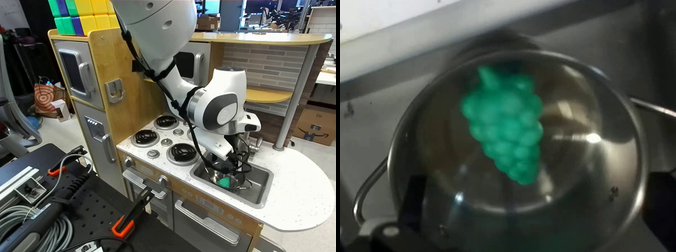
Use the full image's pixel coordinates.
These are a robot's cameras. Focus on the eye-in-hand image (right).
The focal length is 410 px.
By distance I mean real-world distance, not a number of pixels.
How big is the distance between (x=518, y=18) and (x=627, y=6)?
8.6 centimetres

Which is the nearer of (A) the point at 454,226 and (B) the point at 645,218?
(B) the point at 645,218

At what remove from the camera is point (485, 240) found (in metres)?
0.247

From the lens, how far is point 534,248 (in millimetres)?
242

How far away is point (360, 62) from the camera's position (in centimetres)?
18.2

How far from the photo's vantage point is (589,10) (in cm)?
23.6

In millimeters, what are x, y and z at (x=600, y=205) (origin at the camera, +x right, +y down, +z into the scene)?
(51, 45, 235)

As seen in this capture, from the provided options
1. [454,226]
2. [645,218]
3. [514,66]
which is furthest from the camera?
[454,226]

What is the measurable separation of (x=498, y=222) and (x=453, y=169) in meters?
0.044

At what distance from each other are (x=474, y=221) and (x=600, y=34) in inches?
5.28

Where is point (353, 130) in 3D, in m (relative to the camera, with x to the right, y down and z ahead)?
(-0.104, 0.003, 0.267)

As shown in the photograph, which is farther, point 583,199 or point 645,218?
point 583,199

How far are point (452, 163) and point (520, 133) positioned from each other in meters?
0.060

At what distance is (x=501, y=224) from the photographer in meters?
0.258

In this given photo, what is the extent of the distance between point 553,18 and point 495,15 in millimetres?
71

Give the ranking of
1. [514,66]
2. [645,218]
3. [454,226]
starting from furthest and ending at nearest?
[454,226] → [514,66] → [645,218]

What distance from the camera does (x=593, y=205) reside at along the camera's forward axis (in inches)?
9.43

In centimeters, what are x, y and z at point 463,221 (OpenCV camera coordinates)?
(-2.8, 5.9, 25.3)

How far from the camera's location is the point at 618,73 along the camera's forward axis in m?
0.251

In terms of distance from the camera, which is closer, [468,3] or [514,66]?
[468,3]

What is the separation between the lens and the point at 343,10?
0.177m

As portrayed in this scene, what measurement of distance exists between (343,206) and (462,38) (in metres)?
0.167

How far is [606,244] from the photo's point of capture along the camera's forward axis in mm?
223
